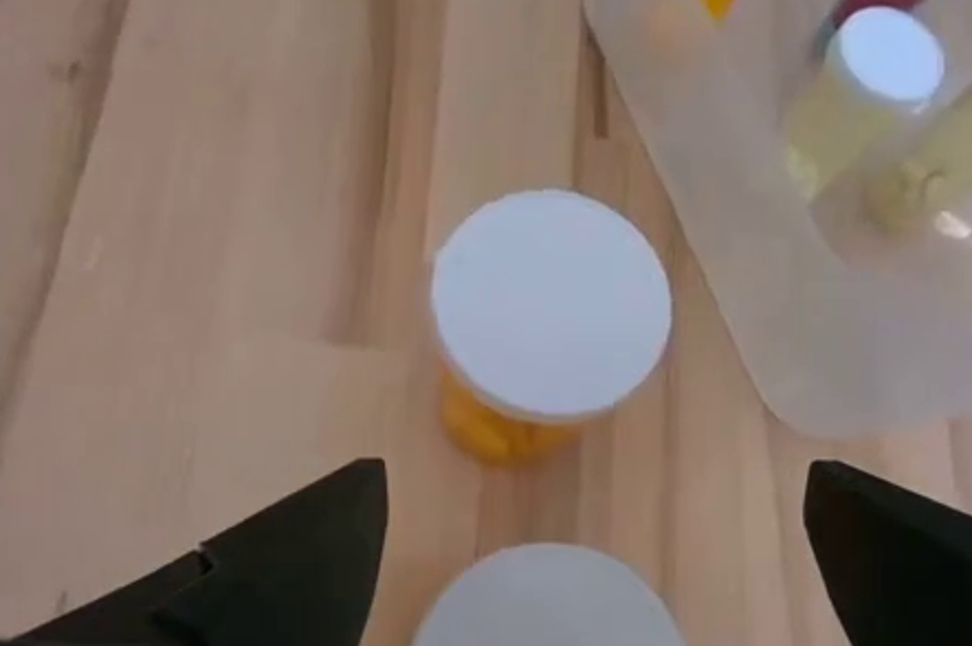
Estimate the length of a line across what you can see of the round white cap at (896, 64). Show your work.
Physical size ≈ 2.7 cm
Endpoints: (849, 18), (929, 97)
Size in the image = √((929 - 849)² + (97 - 18)²) = 112 px
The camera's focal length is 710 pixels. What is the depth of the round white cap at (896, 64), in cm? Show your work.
Distance = focal length × physical size / size in the image = 710 × 2.7 / 112 = 17.1 cm
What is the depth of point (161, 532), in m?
0.17
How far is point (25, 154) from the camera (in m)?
0.19
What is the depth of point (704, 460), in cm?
19.6
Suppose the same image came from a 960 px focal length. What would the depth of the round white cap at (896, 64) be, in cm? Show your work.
Distance = focal length × physical size / size in the image = 960 × 2.7 / 112 = 23.1 cm
